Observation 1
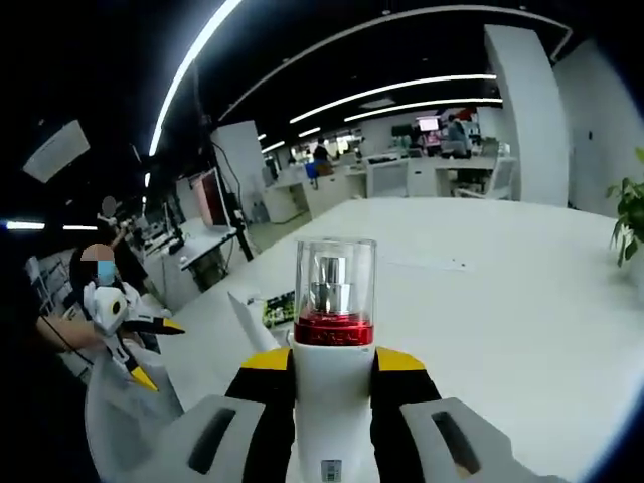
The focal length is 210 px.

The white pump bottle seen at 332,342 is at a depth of 0.08 metres.
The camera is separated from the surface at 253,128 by 4.28 metres.
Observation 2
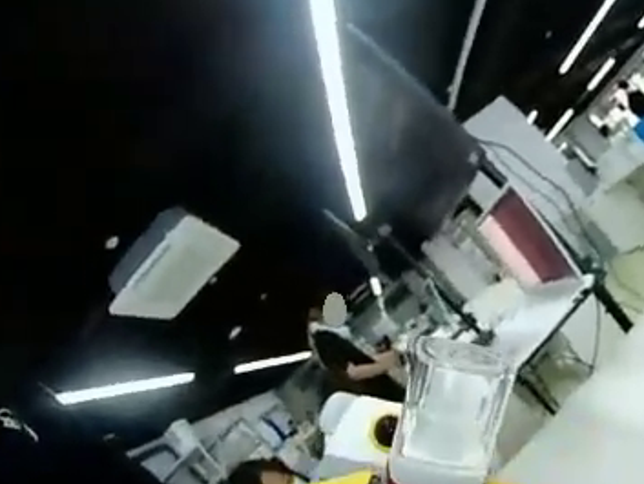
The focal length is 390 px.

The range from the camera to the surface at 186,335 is 4.50 metres.
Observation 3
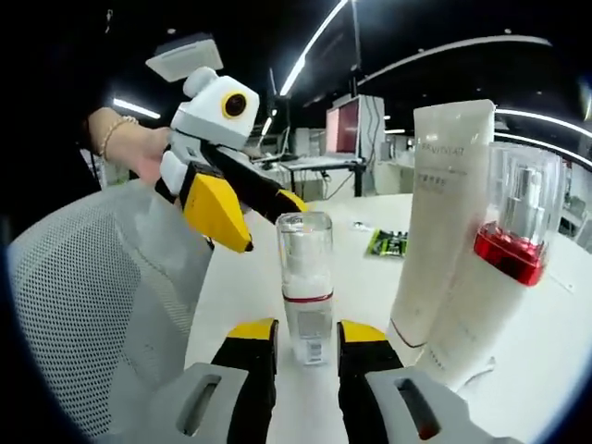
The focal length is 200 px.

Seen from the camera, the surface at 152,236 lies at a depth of 0.20 metres.
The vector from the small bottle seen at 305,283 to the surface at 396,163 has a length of 3.73 metres.
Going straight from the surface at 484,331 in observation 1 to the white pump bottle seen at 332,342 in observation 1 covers 0.33 metres.
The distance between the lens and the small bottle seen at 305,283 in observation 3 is 0.10 metres.
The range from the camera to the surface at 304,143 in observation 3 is 5.10 metres.
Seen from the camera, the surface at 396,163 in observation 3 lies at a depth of 3.20 metres.
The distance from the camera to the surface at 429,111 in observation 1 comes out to 4.20 metres.
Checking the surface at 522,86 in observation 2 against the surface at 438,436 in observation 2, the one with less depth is the surface at 438,436 in observation 2.
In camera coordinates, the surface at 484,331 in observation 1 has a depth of 0.27 metres.
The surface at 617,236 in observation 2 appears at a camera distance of 3.01 metres.
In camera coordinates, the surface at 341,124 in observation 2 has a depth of 3.07 metres.
